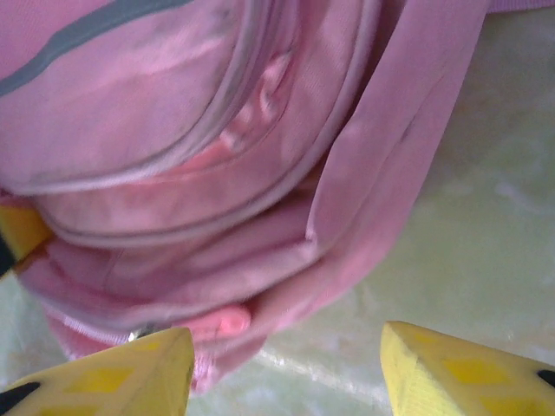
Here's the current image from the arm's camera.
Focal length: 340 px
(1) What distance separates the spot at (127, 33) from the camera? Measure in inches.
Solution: Roughly 5.0 inches.
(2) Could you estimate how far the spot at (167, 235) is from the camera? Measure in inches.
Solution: Close to 5.9 inches.
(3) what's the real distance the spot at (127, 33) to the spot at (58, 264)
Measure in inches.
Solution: Around 5.2 inches, point to point.
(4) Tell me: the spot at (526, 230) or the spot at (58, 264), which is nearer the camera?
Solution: The spot at (526, 230) is closest.
